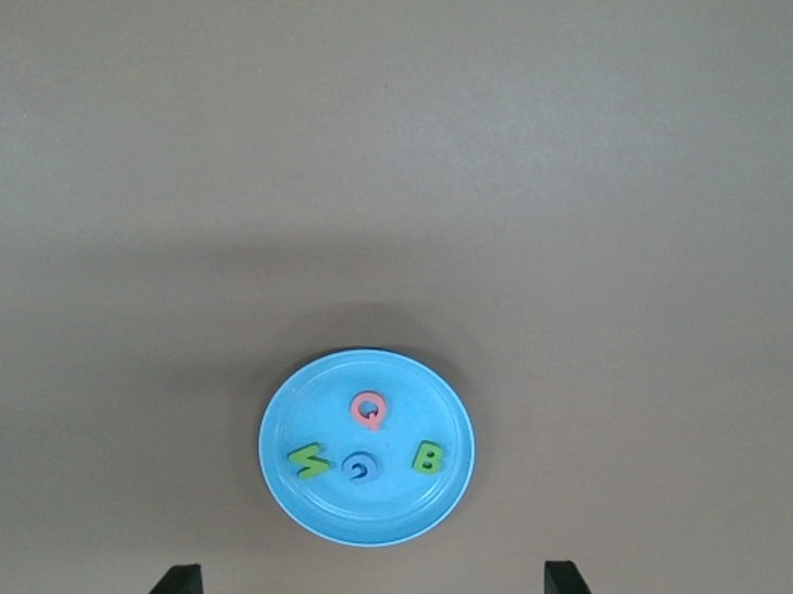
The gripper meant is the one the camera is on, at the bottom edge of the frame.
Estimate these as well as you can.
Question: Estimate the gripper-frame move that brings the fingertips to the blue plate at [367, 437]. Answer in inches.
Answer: 1in left; 2in down; 15in forward.

